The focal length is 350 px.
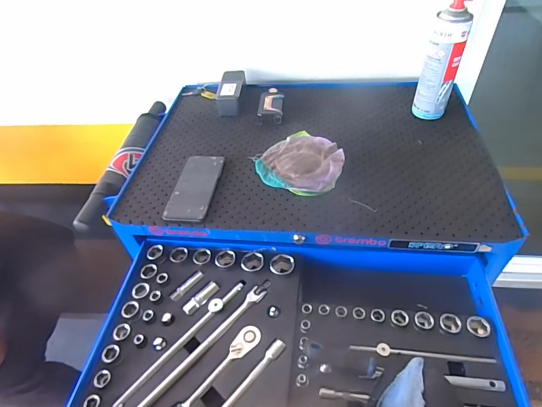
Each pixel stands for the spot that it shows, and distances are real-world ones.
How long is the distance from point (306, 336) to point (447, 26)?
0.573m

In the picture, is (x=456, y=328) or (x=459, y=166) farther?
(x=459, y=166)

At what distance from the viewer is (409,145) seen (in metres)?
0.674

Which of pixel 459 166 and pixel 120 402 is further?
pixel 459 166

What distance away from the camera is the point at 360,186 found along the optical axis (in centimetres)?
60.9

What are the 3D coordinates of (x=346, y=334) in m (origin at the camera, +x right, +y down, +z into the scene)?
(0.112, 0.194, 0.515)

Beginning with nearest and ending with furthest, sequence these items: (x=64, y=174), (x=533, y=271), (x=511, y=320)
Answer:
(x=511, y=320), (x=533, y=271), (x=64, y=174)

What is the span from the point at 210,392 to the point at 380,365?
0.786ft

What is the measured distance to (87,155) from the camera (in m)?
1.765

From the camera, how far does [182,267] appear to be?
621 millimetres

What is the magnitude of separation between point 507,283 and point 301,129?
4.121 feet

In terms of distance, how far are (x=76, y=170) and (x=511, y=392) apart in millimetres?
1900

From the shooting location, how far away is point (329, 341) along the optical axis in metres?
0.512

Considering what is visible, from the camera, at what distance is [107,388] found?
491 millimetres

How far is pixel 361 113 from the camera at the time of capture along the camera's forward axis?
76.8cm

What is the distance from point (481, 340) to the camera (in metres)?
0.497

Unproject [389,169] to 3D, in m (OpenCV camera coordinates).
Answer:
(0.217, -0.063, 0.635)

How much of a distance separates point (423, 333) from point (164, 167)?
54.0 centimetres

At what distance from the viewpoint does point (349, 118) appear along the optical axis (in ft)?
2.485

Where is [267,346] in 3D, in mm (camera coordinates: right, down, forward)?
(-6, 212, 515)

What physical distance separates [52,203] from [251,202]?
1.689 meters

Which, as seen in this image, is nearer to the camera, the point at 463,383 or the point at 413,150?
the point at 463,383

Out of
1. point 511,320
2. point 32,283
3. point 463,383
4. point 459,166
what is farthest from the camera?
point 511,320
